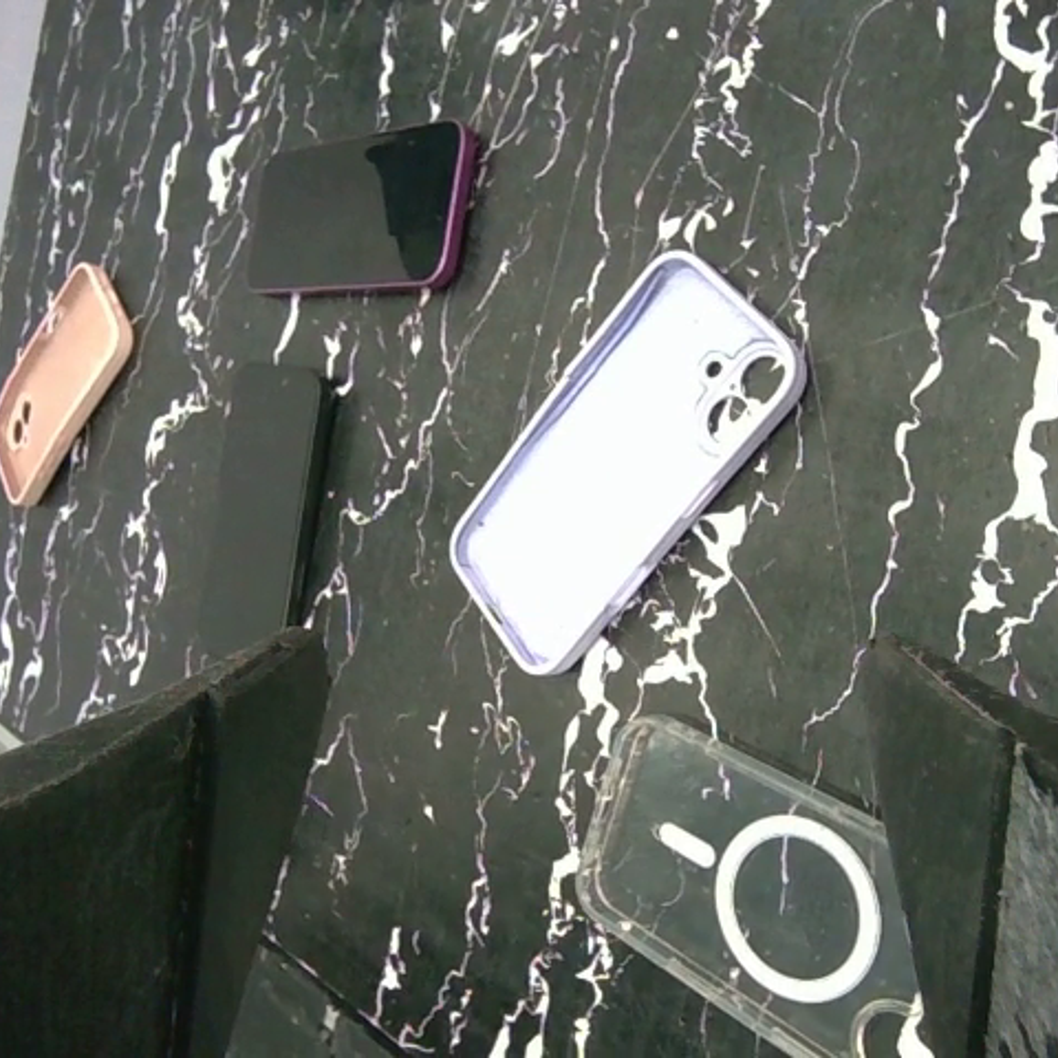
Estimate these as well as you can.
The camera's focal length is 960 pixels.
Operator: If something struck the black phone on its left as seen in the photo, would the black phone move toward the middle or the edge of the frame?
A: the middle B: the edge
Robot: A
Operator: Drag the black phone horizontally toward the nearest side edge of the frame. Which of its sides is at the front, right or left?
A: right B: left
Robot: B
